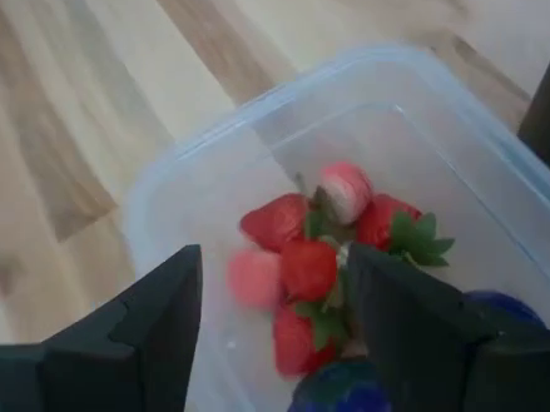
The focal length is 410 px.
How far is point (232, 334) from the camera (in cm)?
20.1
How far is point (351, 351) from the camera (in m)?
0.165
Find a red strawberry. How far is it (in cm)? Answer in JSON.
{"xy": [273, 224], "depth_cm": 18.4}
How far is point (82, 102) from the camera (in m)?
0.272
